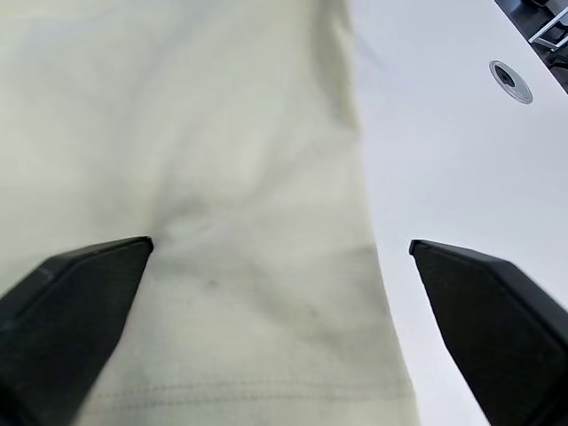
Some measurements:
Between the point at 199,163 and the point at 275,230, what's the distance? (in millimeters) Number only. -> 46
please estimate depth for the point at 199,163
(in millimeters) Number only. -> 118
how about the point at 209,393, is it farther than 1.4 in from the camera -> yes
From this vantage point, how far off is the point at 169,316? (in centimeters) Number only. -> 8.5
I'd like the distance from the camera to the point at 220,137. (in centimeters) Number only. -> 12.6
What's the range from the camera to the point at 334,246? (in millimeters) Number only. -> 110
